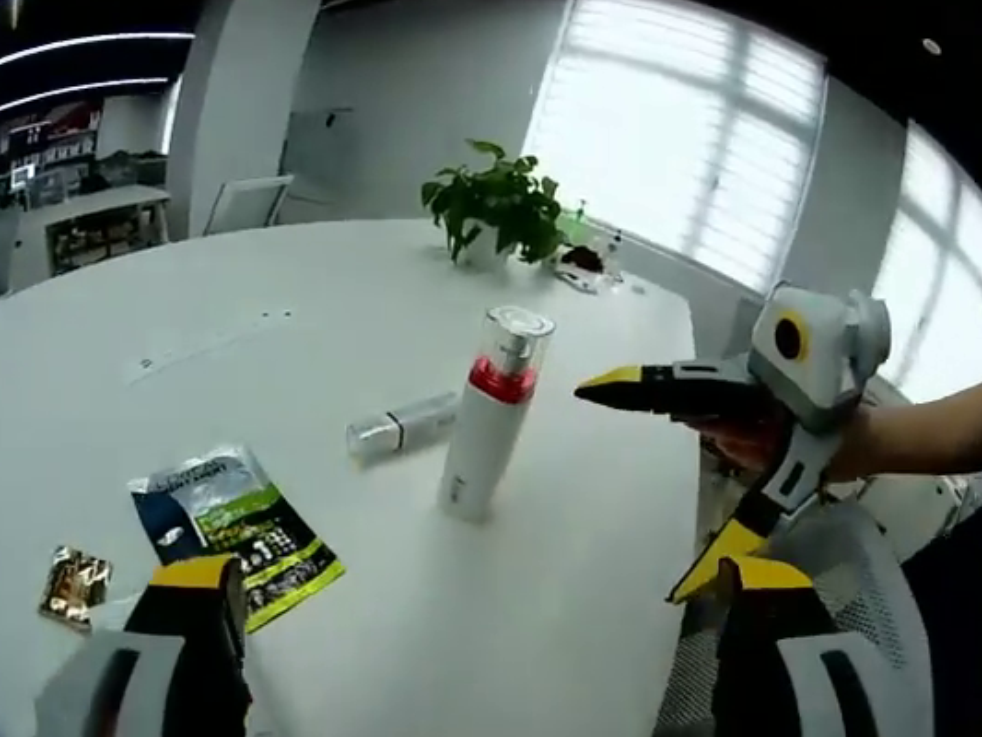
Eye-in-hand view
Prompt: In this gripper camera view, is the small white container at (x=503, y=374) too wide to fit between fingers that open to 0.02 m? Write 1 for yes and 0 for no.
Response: 1

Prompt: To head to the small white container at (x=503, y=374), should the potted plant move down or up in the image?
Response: Down

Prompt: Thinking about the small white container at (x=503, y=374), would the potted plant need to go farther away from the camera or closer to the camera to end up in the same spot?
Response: Closer

